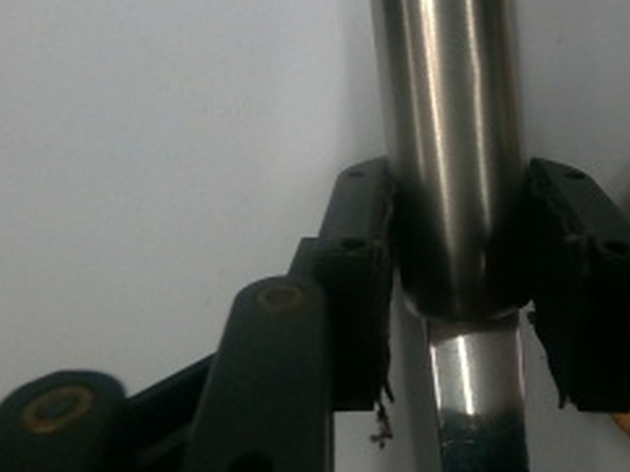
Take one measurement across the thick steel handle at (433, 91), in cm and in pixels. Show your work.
Real size ≈ 2.1 cm
Endpoints: (382, 95), (514, 86)
Size in the image = √((514 - 382)² + (95 - 86)²) = 132 px
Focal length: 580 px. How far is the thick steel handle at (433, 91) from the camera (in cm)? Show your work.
Depth = focal length × real size / size in the image = 580 × 2.1 / 132 = 9.2 cm
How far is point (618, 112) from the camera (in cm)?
13.2
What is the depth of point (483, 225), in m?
0.093
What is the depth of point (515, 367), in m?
0.102
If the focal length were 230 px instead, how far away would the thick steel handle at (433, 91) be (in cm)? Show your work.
Depth = focal length × real size / size in the image = 230 × 2.1 / 132 = 3.7 cm
